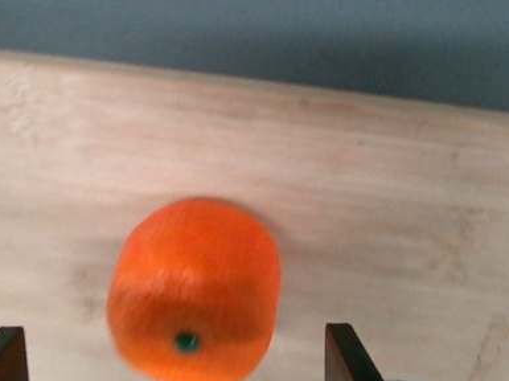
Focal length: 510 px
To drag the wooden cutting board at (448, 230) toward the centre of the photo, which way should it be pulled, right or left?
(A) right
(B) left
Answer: (B) left
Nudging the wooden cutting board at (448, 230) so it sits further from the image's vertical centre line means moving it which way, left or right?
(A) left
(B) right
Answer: (B) right
